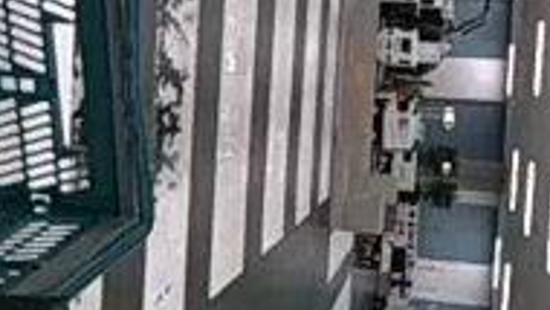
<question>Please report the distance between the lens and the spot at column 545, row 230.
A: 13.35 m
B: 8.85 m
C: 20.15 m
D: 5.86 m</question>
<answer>B: 8.85 m</answer>
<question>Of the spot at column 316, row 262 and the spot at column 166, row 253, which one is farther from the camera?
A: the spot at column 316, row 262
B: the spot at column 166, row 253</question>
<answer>A: the spot at column 316, row 262</answer>
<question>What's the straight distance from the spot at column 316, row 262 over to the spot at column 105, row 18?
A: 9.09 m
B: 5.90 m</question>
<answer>B: 5.90 m</answer>
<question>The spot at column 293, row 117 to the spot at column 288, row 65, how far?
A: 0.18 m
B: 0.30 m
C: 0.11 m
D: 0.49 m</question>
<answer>D: 0.49 m</answer>
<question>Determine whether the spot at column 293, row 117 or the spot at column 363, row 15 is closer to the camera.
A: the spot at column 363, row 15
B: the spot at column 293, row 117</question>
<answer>B: the spot at column 293, row 117</answer>
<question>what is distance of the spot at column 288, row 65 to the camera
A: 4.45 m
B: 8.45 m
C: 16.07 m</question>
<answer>A: 4.45 m</answer>
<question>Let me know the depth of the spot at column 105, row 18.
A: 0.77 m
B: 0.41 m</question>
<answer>B: 0.41 m</answer>
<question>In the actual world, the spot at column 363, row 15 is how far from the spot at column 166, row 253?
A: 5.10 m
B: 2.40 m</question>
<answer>A: 5.10 m</answer>
